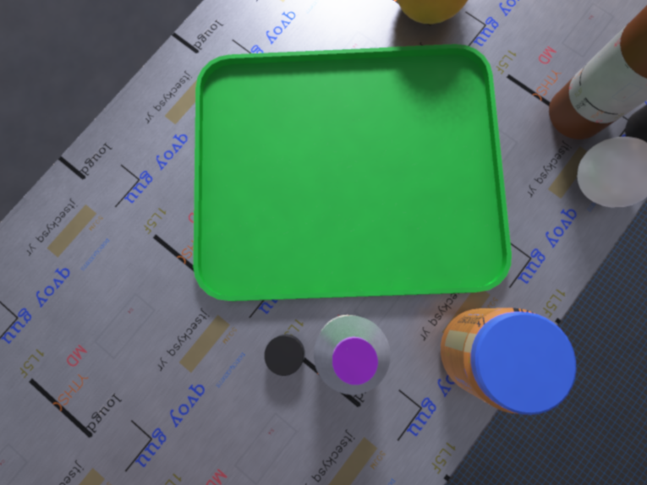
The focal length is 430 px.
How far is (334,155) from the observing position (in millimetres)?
453

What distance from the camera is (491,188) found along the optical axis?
444 millimetres

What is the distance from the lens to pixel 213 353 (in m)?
0.426

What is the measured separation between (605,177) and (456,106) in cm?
15.8

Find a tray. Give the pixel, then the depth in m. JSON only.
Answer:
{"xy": [348, 174], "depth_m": 0.449}

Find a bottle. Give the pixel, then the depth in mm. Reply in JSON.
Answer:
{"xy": [352, 354], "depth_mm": 282}

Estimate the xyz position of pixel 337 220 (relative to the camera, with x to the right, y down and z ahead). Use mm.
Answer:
(14, -23, 442)

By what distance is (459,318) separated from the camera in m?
0.402

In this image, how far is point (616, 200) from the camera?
1.308 feet

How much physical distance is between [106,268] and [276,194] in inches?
7.54

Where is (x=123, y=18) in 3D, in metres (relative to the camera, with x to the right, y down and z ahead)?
(-0.330, -0.370, 0.707)

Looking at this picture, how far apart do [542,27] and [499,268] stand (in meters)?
0.275

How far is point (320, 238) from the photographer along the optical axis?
439 millimetres

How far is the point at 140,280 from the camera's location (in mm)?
439

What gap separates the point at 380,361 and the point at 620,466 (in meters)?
1.200

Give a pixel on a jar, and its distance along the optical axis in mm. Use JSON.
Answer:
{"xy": [509, 359], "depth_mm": 323}

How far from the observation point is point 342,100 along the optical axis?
0.463 metres

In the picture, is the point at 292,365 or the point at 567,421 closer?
the point at 292,365

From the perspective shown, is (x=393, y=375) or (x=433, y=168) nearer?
(x=393, y=375)

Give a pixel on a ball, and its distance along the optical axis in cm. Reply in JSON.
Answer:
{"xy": [619, 171], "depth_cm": 38.5}

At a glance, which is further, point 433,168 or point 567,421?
point 567,421
